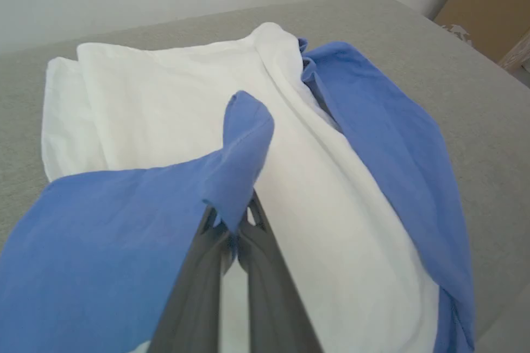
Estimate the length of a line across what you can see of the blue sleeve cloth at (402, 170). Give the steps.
Actual size ≈ 27.7 cm
Opposite edges: (341, 42), (474, 320)
Size in pixels = sqrt((474 - 341)^2 + (320 - 42)^2) = 308 px
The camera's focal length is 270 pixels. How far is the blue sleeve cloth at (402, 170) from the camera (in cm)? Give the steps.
Depth = focal length * actual size / size in pixels = 270 * 27.7 / 308 = 24.3 cm
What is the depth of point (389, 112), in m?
0.283
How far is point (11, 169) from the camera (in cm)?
21.3
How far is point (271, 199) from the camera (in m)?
0.217
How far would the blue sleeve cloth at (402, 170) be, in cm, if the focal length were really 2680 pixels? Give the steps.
Depth = focal length * actual size / size in pixels = 2680 * 27.7 / 308 = 241.0 cm
